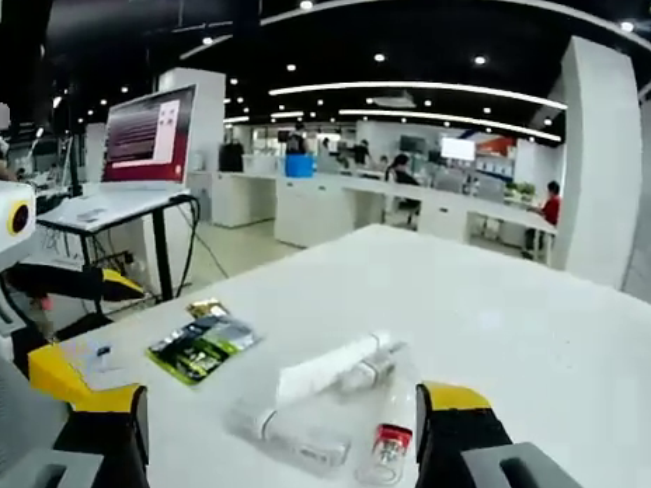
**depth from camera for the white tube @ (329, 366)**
Its depth is about 12.8 inches.

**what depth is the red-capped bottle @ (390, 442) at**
8.8 inches, roughly.

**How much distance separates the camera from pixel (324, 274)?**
It's 26.5 inches away.

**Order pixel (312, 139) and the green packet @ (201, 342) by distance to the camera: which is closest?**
Should be the green packet @ (201, 342).

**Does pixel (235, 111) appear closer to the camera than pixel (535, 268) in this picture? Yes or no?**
No

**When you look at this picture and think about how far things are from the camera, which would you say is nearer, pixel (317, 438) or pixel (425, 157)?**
It's pixel (317, 438).

